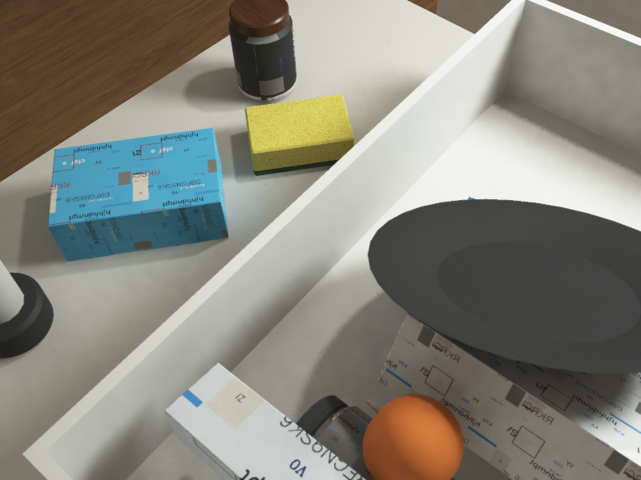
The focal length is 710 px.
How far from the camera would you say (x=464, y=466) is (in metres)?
0.543

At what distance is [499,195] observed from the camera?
27.61 inches

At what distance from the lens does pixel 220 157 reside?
749 mm

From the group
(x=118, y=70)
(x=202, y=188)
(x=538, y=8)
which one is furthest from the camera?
(x=118, y=70)

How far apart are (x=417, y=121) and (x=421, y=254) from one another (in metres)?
0.153

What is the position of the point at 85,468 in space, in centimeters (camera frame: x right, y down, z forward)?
(-16.1, 15.6, 48.8)

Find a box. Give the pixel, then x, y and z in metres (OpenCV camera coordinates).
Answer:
(137,194), at (-0.166, -0.041, 0.648)

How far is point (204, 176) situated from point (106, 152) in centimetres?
10.3

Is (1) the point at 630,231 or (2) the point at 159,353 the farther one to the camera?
(1) the point at 630,231

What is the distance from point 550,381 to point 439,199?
28.1 centimetres

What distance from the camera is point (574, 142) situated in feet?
2.431

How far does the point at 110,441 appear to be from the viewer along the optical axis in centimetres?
49.6

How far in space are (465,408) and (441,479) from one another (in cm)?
6.1

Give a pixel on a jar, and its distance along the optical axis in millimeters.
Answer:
(263, 48), 733 millimeters

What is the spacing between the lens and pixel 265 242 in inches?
20.89

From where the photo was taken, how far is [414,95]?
0.620m

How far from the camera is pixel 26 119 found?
1715 mm

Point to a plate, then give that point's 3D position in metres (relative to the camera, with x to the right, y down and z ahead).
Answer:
(518,281), at (0.145, 0.030, 0.522)

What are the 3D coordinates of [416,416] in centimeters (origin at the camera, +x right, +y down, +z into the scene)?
(5.7, 10.5, 42.4)

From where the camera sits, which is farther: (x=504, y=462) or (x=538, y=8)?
(x=538, y=8)

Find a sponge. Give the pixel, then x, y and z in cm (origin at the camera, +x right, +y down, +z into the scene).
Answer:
[298,134], at (-2.2, -10.5, 71.5)
